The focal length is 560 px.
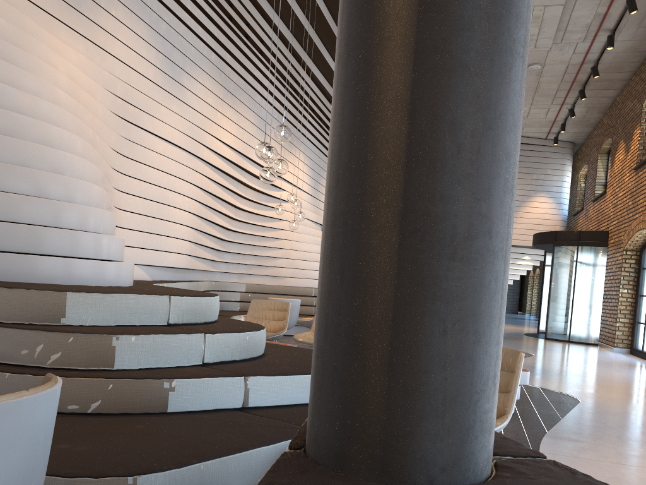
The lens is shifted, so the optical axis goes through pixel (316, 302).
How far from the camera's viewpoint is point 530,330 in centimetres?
1758

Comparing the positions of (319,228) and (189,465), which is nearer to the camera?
(189,465)

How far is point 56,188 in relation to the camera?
3621 mm

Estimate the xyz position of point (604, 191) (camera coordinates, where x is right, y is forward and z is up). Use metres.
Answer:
(7.26, 14.05, 2.80)

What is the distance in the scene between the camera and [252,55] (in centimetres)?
843

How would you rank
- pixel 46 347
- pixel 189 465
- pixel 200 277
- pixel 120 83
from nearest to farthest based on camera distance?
pixel 189 465 → pixel 46 347 → pixel 120 83 → pixel 200 277

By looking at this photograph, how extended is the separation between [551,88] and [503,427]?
42.9ft

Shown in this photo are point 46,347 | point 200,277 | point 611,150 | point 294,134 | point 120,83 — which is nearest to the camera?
point 46,347

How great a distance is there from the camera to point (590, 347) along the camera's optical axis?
12.8 m

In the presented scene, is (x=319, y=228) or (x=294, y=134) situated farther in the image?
(x=319, y=228)

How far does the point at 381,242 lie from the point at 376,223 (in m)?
0.03

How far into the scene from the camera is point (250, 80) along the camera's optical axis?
846cm

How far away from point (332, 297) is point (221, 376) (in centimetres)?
181

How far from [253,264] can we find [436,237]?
9600mm

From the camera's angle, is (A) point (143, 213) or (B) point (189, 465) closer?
(B) point (189, 465)

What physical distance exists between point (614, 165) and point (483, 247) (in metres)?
14.7

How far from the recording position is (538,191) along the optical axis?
712 inches

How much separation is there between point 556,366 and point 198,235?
5.81 meters

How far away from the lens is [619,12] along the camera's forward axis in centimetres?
976

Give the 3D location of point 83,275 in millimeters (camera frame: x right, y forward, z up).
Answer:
(-1455, 3474, 173)

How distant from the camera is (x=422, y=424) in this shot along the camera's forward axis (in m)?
0.96

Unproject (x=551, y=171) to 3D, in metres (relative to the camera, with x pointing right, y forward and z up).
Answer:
(7.58, 17.97, 4.24)

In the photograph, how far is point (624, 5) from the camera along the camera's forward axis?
9.52m
